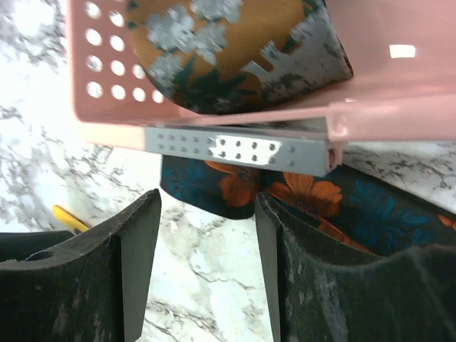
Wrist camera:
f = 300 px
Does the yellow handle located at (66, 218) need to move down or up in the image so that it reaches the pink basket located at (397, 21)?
up
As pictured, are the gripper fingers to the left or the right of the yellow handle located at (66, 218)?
right
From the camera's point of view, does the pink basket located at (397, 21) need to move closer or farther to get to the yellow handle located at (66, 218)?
farther
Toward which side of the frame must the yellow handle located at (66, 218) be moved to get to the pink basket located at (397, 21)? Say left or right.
right
